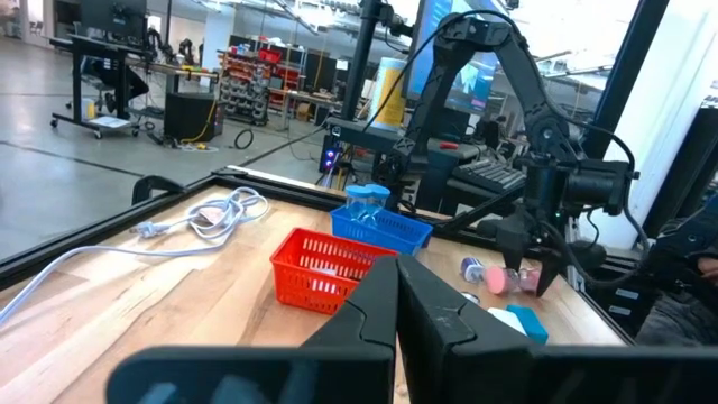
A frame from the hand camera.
[INFO] the pink sand timer at column 498, row 282 camera depth: 0.56 meters
[INFO] the spot at column 165, row 204 camera depth: 0.58 meters
[INFO] the spot at column 156, row 138 camera depth: 3.91 meters
[INFO] the spot at column 609, row 286 camera depth: 0.73 meters
[INFO] the spot at column 282, row 131 camera depth: 5.37 meters
[INFO] the spot at column 68, row 340 camera depth: 0.30 meters
[INFO] depth to the spot at column 679, row 49: 3.21 meters
